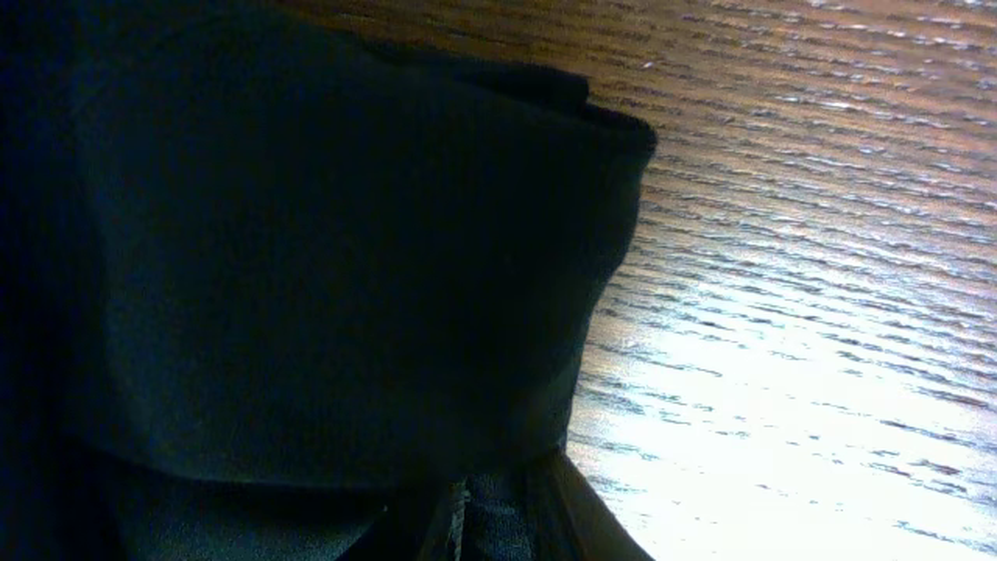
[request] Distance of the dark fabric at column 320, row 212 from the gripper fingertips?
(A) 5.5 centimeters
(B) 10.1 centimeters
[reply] (A) 5.5 centimeters
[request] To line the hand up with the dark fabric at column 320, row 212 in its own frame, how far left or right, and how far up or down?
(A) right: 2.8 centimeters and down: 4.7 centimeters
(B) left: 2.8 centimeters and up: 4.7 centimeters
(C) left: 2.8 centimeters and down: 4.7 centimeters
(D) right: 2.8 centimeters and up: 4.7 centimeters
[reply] (B) left: 2.8 centimeters and up: 4.7 centimeters
